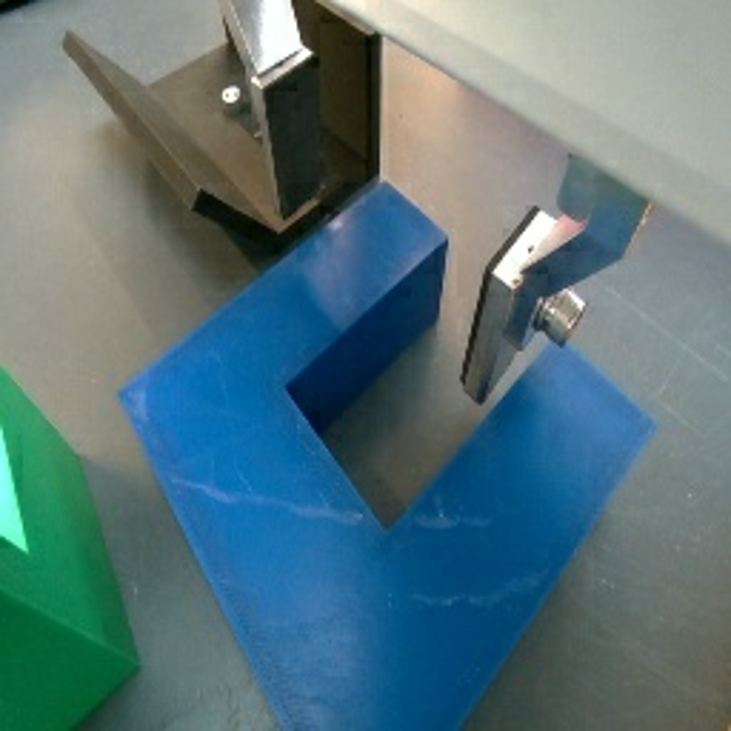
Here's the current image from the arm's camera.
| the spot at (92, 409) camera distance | 6.0 inches |
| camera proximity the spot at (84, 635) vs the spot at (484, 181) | The spot at (84, 635) |
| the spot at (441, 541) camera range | 3.9 inches |
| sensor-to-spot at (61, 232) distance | 7.7 inches |
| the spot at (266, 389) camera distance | 4.7 inches |
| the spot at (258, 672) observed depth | 3.5 inches |
